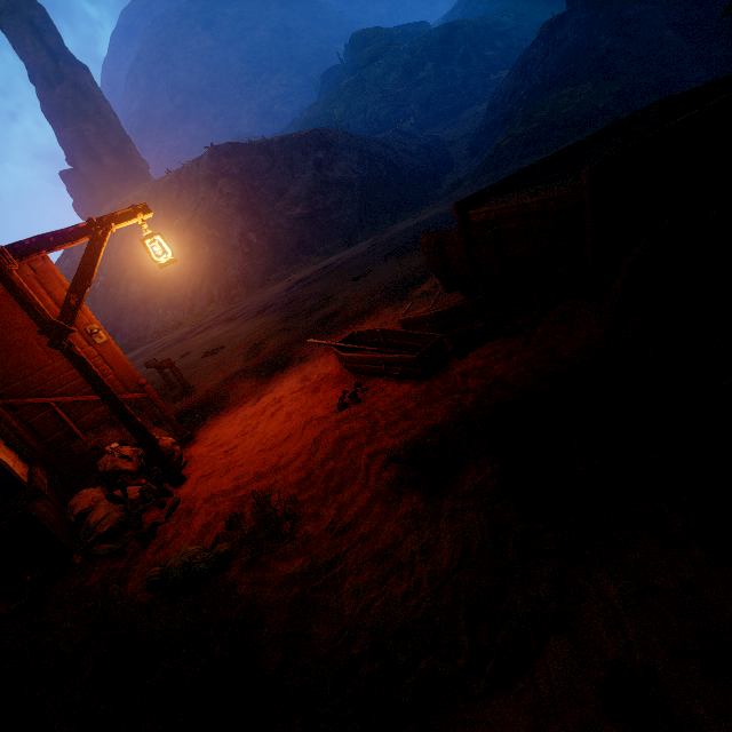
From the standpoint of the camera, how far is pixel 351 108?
57.8 meters

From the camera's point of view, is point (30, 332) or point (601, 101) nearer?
point (30, 332)

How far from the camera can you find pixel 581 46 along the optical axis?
77.4 feet

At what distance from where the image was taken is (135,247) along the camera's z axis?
125ft

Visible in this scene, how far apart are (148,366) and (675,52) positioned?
1131 inches

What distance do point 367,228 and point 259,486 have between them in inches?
1069

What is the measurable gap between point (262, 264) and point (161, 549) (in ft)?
91.8

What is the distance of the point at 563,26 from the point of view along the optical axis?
25.9 m

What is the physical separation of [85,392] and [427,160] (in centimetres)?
3527

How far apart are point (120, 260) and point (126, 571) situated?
44374mm

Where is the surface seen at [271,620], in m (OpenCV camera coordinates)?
(-0.61, 1.64, 2.35)

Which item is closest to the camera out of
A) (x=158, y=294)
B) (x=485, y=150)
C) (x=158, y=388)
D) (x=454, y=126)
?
(x=158, y=388)

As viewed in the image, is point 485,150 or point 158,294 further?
point 158,294

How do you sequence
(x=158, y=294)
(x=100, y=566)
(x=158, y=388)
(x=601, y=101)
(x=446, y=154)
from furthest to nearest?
(x=446, y=154) → (x=158, y=294) → (x=601, y=101) → (x=158, y=388) → (x=100, y=566)

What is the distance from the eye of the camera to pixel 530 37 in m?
53.7

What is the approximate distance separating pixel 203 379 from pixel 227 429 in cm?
419

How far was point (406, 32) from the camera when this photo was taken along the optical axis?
63938 millimetres

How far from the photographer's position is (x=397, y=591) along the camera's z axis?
214cm

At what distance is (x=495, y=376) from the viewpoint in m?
3.68

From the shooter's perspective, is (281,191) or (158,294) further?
(158,294)

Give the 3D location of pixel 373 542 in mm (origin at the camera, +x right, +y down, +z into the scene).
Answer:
(52, 1228, 2543)

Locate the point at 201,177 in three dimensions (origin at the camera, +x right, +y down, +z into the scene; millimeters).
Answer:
(-16256, -18635, 36250)

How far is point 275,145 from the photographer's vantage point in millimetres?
33812
